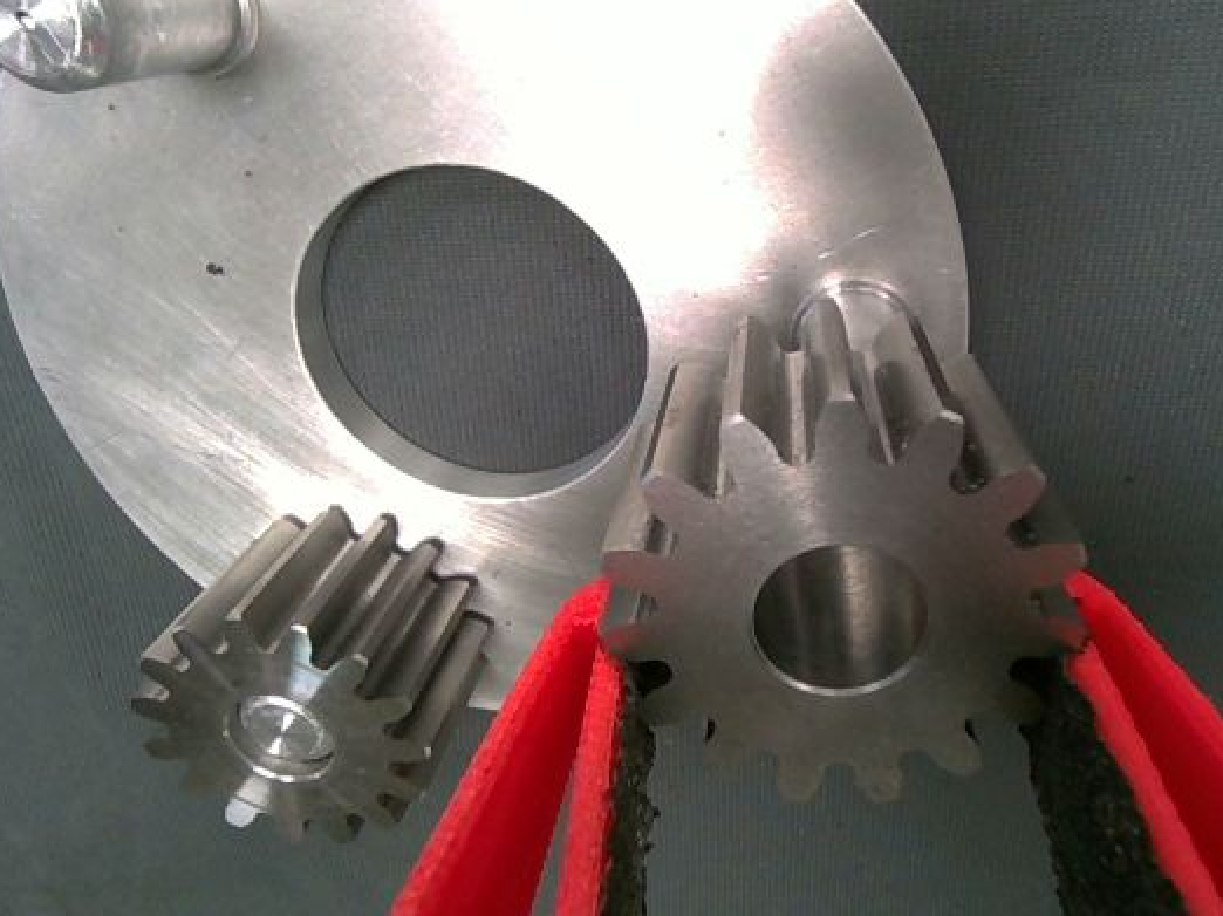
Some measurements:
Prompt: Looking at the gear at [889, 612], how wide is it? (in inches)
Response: 1.4

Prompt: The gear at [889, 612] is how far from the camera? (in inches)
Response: 3.2

